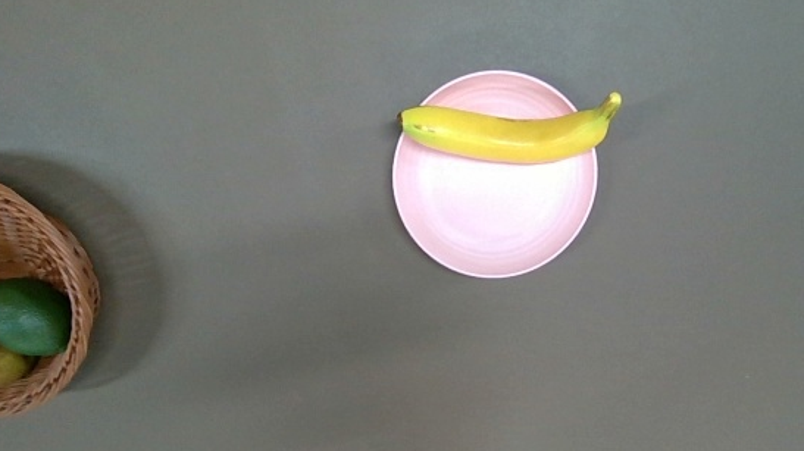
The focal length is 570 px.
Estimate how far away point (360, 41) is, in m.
0.532
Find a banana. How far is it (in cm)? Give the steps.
Pixel: (459, 132)
Edge pixels: (413, 139), (608, 126)
Size in pixels = sqrt((608 - 413)^2 + (139 - 126)^2) = 195 px
Actual size ≈ 17.3 cm
Distance from the camera = focal length * actual size / size in pixels = 570 * 17.3 / 195 = 50.6 cm
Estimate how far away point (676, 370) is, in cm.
63.0
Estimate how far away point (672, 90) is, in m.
0.551
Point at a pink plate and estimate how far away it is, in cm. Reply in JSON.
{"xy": [491, 221], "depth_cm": 57.3}
